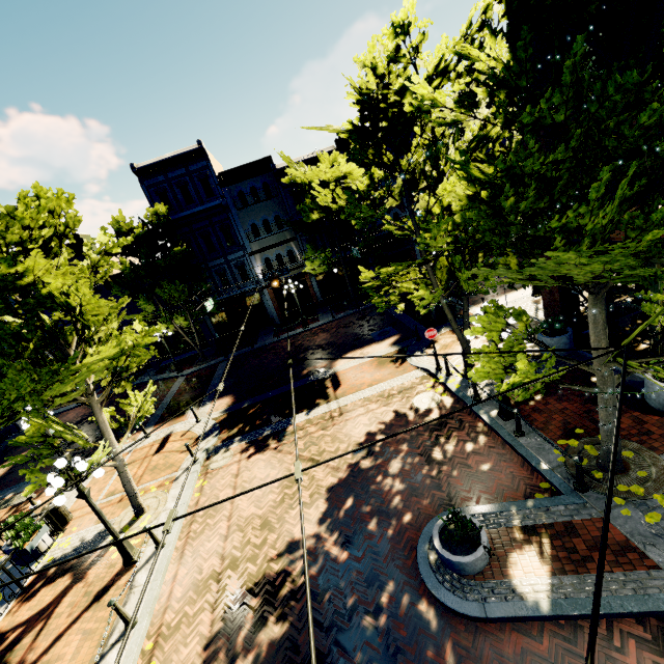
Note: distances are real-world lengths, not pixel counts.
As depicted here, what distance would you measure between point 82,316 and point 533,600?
10.5 metres

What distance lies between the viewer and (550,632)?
5414mm

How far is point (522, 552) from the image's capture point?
21.3 ft

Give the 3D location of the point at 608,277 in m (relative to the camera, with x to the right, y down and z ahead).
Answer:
(3.99, -0.79, 4.80)

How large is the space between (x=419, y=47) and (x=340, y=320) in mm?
16688

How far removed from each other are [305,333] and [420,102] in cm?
1901

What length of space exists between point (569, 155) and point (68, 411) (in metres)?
31.9

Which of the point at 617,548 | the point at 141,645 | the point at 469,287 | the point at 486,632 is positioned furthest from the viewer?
the point at 469,287

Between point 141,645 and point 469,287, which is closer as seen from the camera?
point 141,645

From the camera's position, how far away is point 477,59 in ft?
19.5

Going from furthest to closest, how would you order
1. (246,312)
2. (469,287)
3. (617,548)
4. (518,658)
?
(246,312)
(469,287)
(617,548)
(518,658)

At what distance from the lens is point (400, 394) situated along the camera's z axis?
1296 cm

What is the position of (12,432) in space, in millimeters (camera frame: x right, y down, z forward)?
(-22807, 7157, 23734)

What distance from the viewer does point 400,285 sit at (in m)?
12.1

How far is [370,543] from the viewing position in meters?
7.80

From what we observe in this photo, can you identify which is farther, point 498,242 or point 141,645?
point 141,645

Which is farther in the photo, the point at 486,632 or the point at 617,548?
the point at 617,548

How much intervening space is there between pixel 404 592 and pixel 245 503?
18.1 ft

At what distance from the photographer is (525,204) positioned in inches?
179

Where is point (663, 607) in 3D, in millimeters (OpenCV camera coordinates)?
(5133, 4265, 5141)

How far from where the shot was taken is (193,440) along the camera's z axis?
14891mm

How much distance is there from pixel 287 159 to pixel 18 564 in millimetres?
22567

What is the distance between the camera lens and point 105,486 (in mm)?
13578
